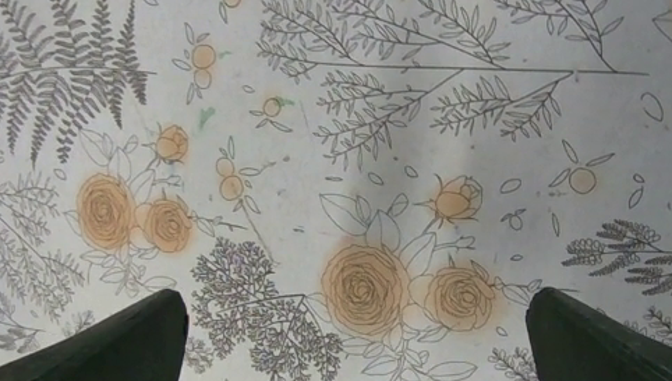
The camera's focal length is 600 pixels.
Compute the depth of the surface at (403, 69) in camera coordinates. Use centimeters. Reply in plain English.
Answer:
Somewhere near 24.0 cm.
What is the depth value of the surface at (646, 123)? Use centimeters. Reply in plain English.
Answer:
Its depth is about 20.4 cm.
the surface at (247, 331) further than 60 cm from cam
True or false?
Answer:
false
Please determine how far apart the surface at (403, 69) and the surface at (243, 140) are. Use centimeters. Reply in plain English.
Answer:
About 8.0 cm, straight-line.
